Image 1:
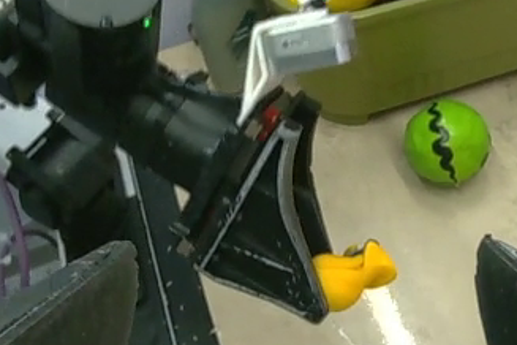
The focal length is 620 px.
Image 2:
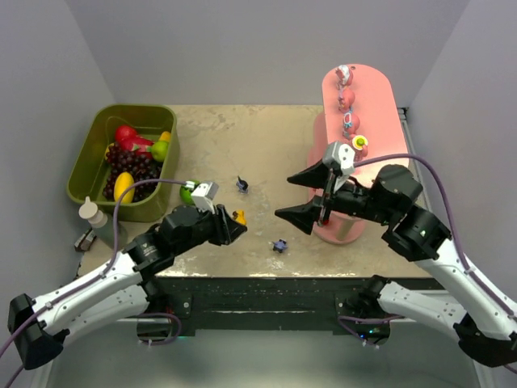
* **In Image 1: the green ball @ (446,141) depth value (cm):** 57
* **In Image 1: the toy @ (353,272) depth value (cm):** 37
